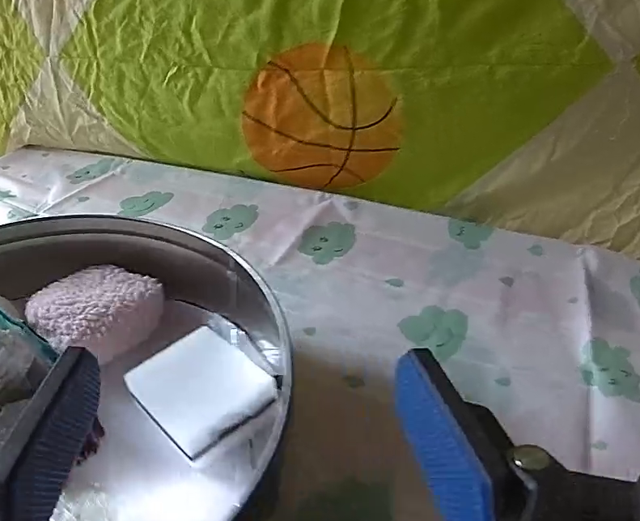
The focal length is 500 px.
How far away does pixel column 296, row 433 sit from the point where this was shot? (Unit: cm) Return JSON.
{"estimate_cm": 24.8}

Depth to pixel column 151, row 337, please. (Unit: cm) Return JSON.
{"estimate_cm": 28.3}

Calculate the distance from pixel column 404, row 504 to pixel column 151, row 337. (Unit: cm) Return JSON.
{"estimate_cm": 17.2}

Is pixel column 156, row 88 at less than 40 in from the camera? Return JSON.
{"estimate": true}

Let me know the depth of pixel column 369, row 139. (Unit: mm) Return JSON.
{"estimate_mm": 421}

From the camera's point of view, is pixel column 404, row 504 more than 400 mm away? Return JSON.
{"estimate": false}

